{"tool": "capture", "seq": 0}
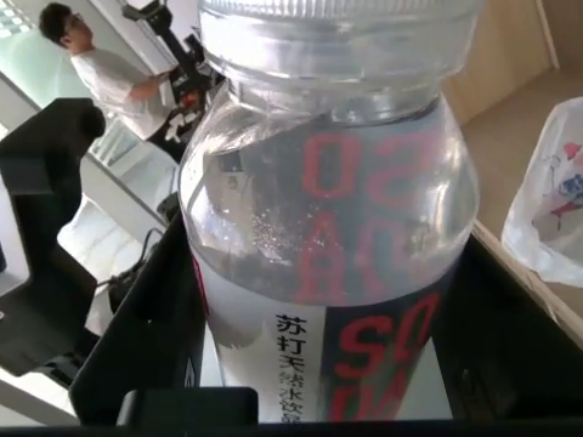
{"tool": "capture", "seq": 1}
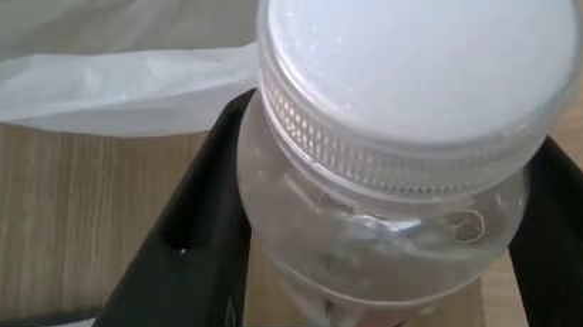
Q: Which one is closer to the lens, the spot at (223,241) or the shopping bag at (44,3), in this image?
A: the spot at (223,241)
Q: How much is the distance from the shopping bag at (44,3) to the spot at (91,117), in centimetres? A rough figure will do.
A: about 9 centimetres
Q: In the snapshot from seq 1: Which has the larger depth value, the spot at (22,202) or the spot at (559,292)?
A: the spot at (22,202)
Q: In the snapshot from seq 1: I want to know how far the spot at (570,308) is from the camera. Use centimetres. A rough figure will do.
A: about 7 centimetres
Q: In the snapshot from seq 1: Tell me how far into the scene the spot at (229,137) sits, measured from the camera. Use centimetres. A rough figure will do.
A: about 10 centimetres
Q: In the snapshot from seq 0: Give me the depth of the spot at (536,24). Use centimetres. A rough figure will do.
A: about 76 centimetres
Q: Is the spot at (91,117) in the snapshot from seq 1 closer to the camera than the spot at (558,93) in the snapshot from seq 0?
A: yes
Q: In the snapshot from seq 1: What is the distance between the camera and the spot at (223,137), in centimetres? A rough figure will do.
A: about 10 centimetres
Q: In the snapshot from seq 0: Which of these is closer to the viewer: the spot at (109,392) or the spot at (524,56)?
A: the spot at (109,392)
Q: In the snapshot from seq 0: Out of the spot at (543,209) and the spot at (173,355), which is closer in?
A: the spot at (173,355)
